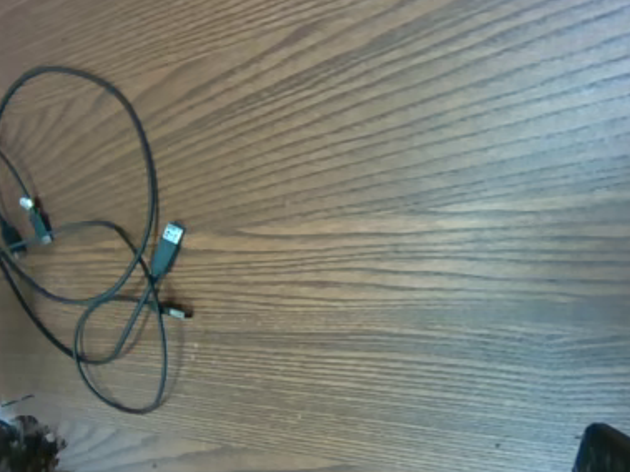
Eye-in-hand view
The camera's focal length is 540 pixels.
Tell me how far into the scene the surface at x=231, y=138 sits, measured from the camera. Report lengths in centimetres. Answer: 36.9 centimetres
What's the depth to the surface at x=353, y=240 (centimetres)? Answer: 33.2 centimetres
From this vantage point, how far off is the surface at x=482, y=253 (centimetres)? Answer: 29.3 centimetres
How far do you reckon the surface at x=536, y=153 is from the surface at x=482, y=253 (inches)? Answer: 2.3 inches
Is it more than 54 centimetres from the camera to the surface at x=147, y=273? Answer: nope
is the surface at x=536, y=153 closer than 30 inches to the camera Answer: yep
